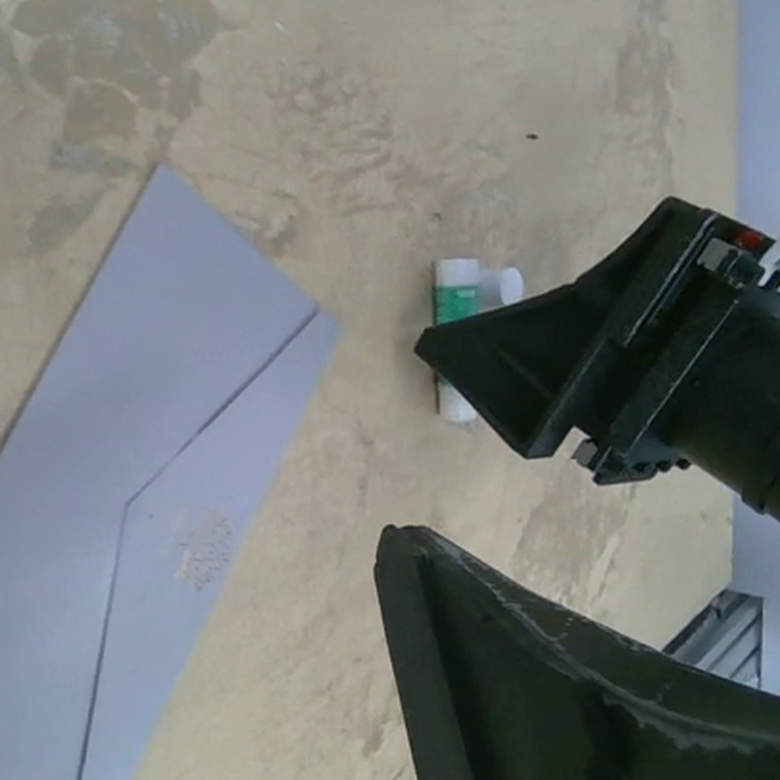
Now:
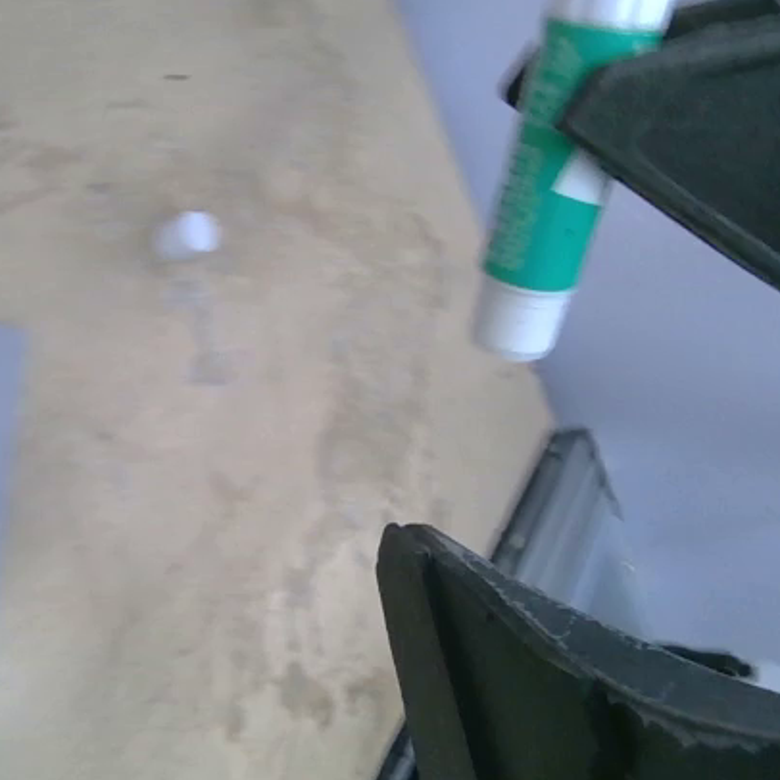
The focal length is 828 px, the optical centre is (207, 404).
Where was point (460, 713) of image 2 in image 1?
on the gripper
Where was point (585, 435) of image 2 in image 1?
[754, 601]
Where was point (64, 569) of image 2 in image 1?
[295, 547]
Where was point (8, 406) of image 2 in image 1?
[305, 386]
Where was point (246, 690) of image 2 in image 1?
[392, 715]
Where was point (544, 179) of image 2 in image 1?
moved
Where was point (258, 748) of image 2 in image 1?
[382, 771]
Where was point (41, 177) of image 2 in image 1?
[396, 192]
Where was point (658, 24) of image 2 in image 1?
moved
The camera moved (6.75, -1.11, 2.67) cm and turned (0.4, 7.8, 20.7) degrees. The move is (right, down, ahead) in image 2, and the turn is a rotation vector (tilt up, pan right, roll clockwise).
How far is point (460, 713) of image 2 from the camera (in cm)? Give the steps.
In image 1: it moves with the camera, so can't triangulate
Estimated depth ≈ 10.5 cm
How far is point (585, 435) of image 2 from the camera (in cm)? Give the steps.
In image 1: (754, 601)
Lens distortion: too large to triangulate
Estimated depth ≈ 74.9 cm
